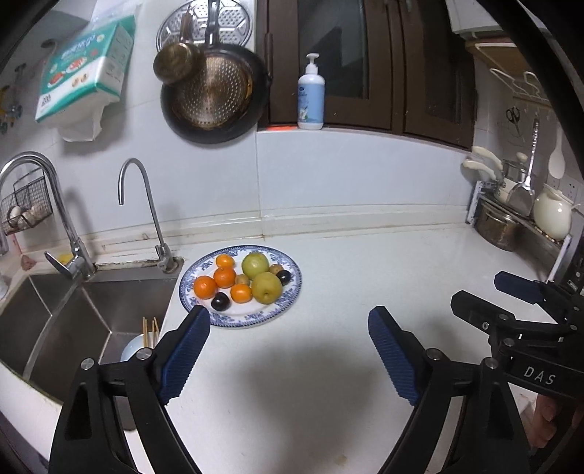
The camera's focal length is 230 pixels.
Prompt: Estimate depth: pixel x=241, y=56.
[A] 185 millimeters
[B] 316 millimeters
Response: B

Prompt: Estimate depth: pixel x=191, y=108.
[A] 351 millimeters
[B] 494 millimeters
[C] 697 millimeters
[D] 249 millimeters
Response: A

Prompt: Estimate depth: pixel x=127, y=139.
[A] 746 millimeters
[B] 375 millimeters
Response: B

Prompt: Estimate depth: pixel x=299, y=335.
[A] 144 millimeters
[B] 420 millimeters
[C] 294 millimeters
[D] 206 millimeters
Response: C

